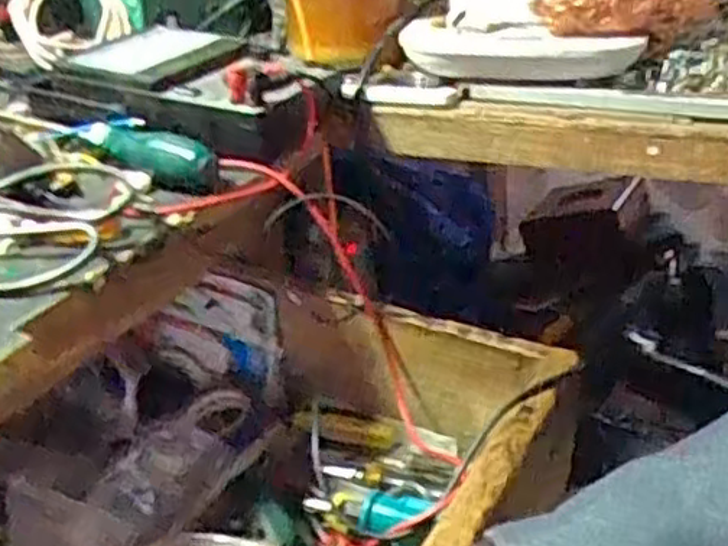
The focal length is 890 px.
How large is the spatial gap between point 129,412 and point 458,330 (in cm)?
20.2

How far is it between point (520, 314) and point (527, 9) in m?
0.40

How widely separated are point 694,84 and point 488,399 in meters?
0.24

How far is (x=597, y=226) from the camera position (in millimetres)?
977

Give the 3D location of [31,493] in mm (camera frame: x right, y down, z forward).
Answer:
(-179, 119, 482)

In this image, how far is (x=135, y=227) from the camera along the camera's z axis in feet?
1.58

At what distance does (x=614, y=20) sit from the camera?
1.920 feet

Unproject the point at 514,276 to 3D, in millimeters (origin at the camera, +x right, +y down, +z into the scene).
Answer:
(169, 4, 988)

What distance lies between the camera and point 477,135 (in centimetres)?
58.5

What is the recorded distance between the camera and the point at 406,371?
563mm

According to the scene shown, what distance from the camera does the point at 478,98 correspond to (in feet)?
1.94

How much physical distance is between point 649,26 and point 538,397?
0.913 feet

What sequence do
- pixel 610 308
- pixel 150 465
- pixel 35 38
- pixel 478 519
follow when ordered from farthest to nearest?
1. pixel 610 308
2. pixel 35 38
3. pixel 150 465
4. pixel 478 519

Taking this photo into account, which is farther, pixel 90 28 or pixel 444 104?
pixel 90 28

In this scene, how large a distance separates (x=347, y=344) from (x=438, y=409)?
72 mm

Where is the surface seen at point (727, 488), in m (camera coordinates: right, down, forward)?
(0.114, 0.068, 0.277)

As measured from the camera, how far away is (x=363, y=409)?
0.59m

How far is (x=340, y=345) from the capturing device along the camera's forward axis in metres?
0.57

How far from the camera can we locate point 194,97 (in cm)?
54.5

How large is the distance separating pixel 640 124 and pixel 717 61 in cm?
8.3

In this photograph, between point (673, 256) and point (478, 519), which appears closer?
point (478, 519)

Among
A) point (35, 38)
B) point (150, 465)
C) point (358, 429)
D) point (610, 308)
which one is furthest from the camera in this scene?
point (610, 308)

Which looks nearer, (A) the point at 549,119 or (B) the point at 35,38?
(A) the point at 549,119
